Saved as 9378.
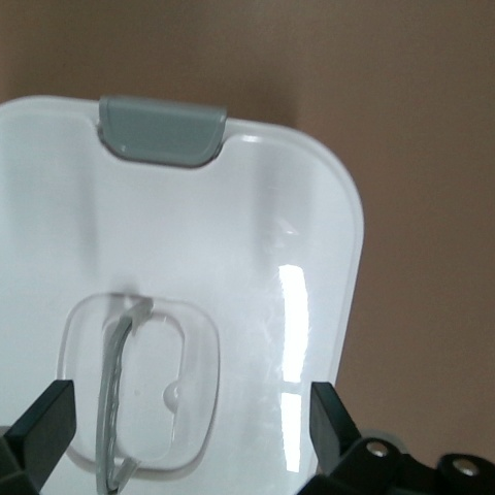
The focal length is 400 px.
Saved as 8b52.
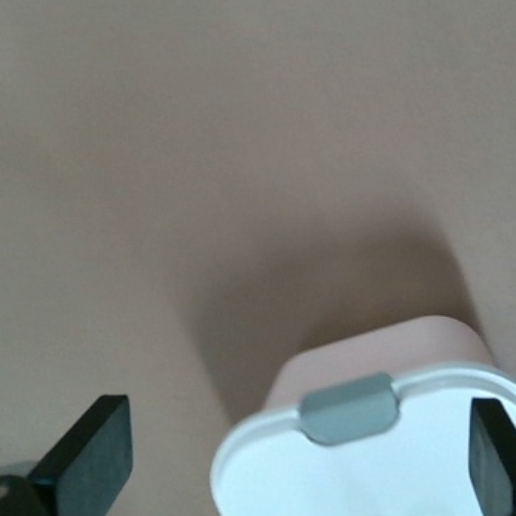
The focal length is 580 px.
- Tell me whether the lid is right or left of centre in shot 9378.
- left
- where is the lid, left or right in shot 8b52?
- right
